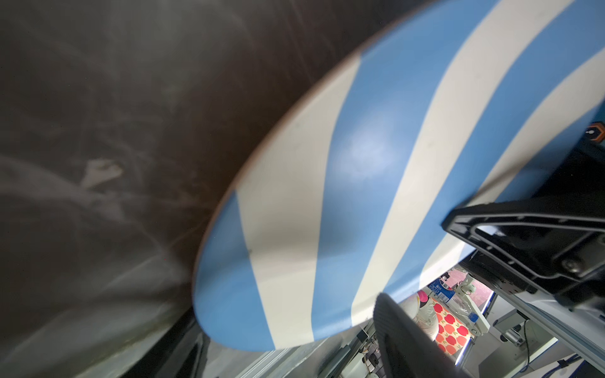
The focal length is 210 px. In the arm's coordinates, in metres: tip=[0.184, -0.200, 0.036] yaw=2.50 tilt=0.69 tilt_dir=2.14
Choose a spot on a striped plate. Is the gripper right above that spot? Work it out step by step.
Striped plate: pixel (448, 88)
Where the gripper would land: (279, 281)
Offset right in the image: about 0.045 m
Offset up in the image: about 0.082 m
Image right, in the arm's axes = (cos(yaw), sin(yaw)) = (cos(2.50), sin(2.50)) = (-0.801, 0.598)
Image up, in the arm's axes = (-sin(yaw), cos(yaw)) = (-0.598, -0.801)
Move = offset right * image right + offset up * image up = 0.045 * (-0.801, 0.598) + 0.082 * (-0.598, -0.801) = (-0.085, -0.039) m
Target = tip + move = (0.184, -0.200) + (-0.085, -0.039) = (0.099, -0.239) m
Distance to move = sqrt((-0.085)^2 + (-0.039)^2) = 0.094 m
Lined up (within 0.02 m)? 0.094 >= 0.02, so no
